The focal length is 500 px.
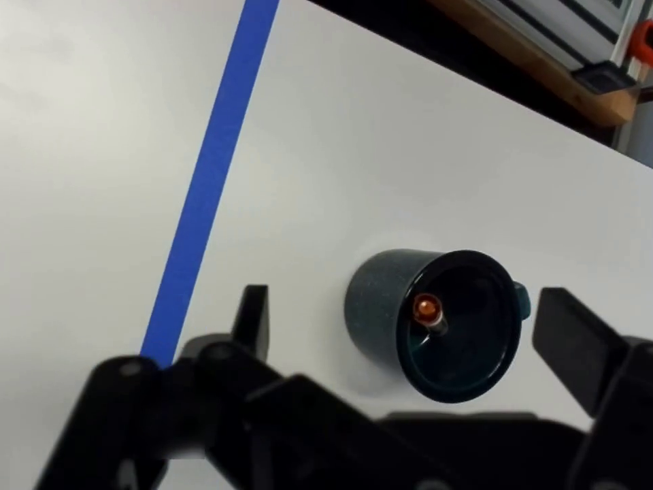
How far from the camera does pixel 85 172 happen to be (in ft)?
1.067

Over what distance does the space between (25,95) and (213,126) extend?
0.119 metres

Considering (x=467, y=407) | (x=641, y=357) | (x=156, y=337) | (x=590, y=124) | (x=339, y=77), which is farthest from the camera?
(x=590, y=124)

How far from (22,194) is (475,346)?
1.098ft

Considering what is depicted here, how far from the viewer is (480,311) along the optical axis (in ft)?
1.243

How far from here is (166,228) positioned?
34.8 cm

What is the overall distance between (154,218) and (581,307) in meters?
0.281

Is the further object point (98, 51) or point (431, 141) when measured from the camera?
point (431, 141)

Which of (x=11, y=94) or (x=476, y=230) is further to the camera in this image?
(x=476, y=230)

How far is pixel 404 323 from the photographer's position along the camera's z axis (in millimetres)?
322

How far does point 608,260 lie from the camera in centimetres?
51.7

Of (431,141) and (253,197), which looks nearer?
(253,197)

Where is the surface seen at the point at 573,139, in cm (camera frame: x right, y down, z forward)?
(23.5, -10.1, 48.7)

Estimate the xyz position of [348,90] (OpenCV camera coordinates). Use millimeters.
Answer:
(17, -122, 396)

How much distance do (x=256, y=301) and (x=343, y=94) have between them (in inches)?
11.41

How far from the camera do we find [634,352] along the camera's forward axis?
0.390ft

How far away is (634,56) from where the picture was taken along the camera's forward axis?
426 millimetres

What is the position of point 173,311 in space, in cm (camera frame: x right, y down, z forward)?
(-11.0, 4.8, 35.4)

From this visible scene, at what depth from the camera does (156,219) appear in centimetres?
34.5

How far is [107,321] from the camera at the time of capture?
1.106ft

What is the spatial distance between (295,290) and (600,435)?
0.315 m

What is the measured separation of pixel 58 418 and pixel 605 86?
50.6cm

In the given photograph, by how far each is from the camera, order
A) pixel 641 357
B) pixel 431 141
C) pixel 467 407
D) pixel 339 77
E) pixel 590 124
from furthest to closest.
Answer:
pixel 590 124
pixel 467 407
pixel 431 141
pixel 339 77
pixel 641 357
